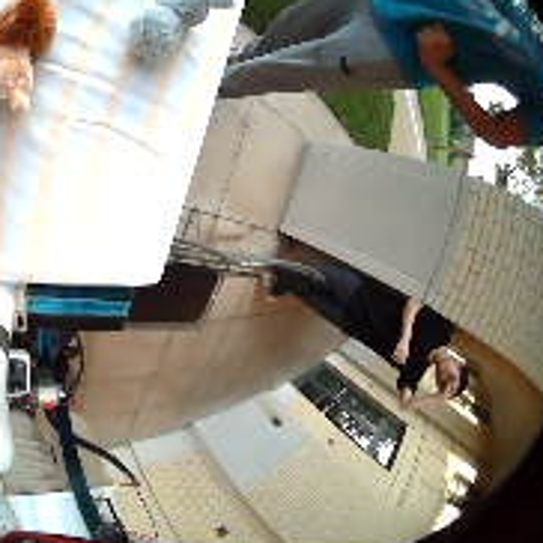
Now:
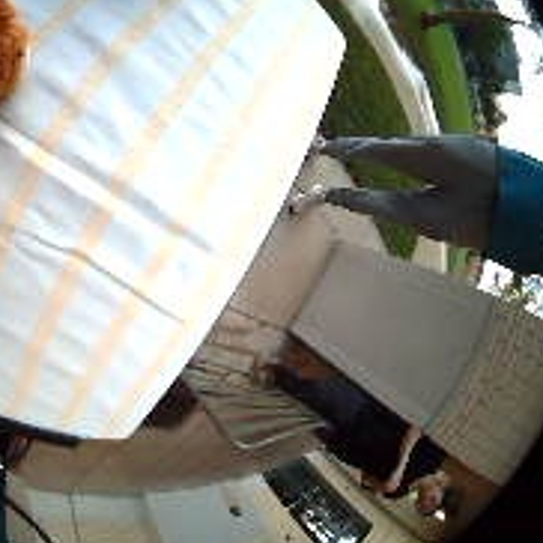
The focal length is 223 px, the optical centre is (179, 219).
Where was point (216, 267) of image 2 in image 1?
[185, 122]
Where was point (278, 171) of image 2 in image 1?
[213, 57]
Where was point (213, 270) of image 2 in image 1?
[183, 124]
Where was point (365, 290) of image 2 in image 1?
[339, 182]
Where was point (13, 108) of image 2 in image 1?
[53, 53]
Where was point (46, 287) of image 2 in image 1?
[89, 149]
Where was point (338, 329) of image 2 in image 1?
[322, 220]
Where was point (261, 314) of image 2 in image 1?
[249, 219]
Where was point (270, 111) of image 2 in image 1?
[197, 29]
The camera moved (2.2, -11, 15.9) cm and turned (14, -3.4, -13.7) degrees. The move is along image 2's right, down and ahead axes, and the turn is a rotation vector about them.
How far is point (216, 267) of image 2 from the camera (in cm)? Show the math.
Same point in image 1: (185, 122)
Lens distortion: small
Without the rotation = (185, 122) rotated by (-14, 3.4, 13.7) degrees = (213, 186)
Shift in y = 186 − 267 = -81 px
Pixels from centre = 186 − 219 = -33 px
Depth = (focal length × move down − pixels from centre × move ahead) ÷ shift = (223 × (-11) − (-33) × 15.9) ÷ (-81) = (-2453 − (-524.7)) ÷ (-81) = -1928.3 ÷ (-81) = 23.8 cm
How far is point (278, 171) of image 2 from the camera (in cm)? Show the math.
Same point in image 1: (213, 57)
Lens distortion: too large to triangulate
Depth ≈ 23.5 cm
